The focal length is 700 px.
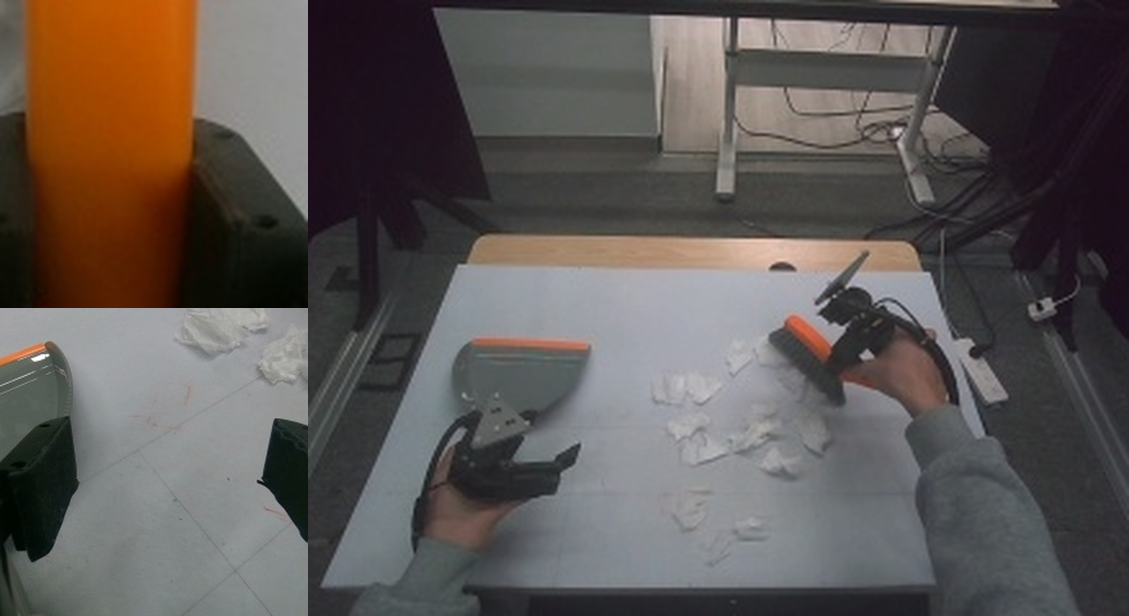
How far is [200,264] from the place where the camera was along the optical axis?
0.292ft

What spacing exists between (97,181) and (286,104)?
85mm

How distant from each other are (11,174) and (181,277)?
1.06 inches

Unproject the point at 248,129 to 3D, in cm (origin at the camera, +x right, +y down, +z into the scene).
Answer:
(2.1, -0.6, 16.3)

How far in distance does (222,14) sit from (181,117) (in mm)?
75

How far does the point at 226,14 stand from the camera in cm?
15.9

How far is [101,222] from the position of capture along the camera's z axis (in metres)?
0.09

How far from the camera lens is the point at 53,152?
8.8 cm

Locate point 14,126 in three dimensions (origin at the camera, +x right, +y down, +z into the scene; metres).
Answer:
(-0.022, -0.004, 0.108)

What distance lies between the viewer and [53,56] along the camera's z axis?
84mm

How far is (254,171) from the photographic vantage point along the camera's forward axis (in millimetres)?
92

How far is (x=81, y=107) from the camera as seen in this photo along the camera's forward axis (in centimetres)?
8.6

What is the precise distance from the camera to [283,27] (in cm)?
16.1

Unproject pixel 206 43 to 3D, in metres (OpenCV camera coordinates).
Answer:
(0.011, -0.025, 0.159)

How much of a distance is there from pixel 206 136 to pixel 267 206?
2.4cm

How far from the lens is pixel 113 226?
0.09 m

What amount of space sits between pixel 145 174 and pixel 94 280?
0.02 metres
